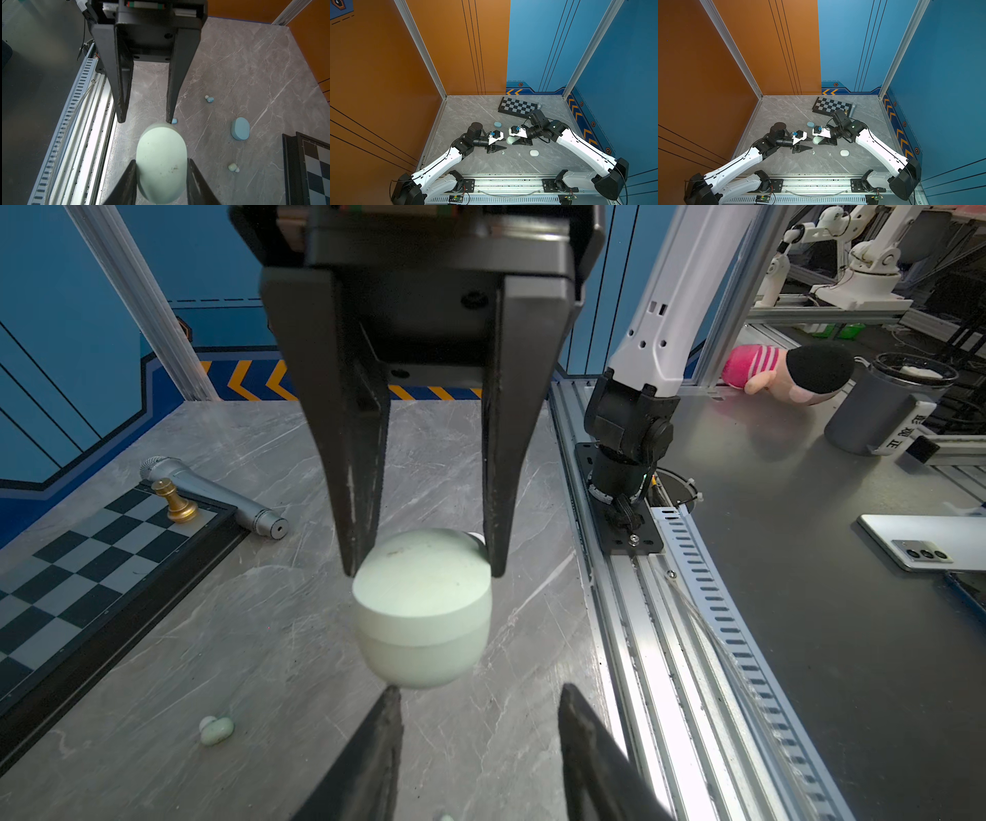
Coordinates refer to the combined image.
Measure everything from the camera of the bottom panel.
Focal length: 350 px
- What's the camera depth reading for the surface at x=759, y=277?
A) 34.7 in B) 21.5 in
- B
- Tell me the distance between the camera and the microphone located at x=213, y=492.
A) 33.1 in B) 16.9 in
- B
- how far away is the surface at x=296, y=238 from the camera in this shot
A) 0.4 in B) 3.8 in C) 1.8 in D) 0.9 in
- B
- How far is the surface at x=706, y=510 from me, looking through this camera?
A) 17.4 in B) 37.0 in C) 8.2 in
- A
- Estimate the camera's range to the surface at x=306, y=679.
A) 6.0 in B) 12.2 in
- B
- What's the depth to the surface at x=84, y=393?
A) 21.2 in B) 10.8 in
- A
- Let me know how far beyond the surface at x=746, y=663 the surface at x=809, y=510 sits along the viewing direction.
A) 7.1 in B) 3.5 in C) 5.0 in
- C
- Report the point-to-point distance between the surface at x=706, y=510 and the microphone located at x=213, y=492.
A) 24.4 in B) 14.7 in C) 8.9 in D) 40.6 in
- A
